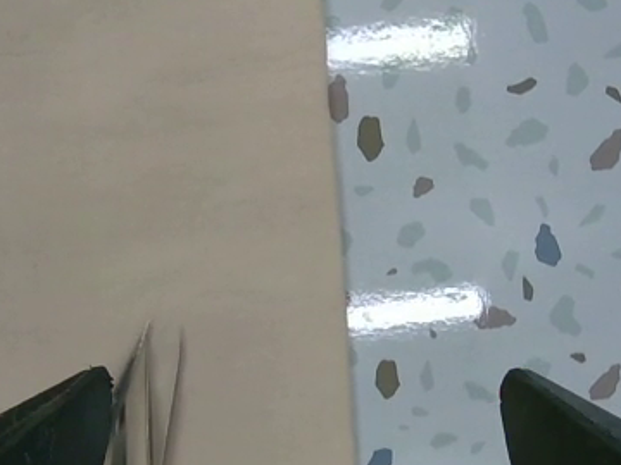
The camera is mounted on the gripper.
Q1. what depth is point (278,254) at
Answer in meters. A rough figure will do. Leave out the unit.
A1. 0.32

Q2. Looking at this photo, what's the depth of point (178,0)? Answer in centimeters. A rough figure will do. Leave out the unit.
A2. 31

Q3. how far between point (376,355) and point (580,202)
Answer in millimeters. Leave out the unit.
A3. 124

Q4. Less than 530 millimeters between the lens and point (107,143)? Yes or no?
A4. Yes

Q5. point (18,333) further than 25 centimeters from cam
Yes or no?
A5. Yes

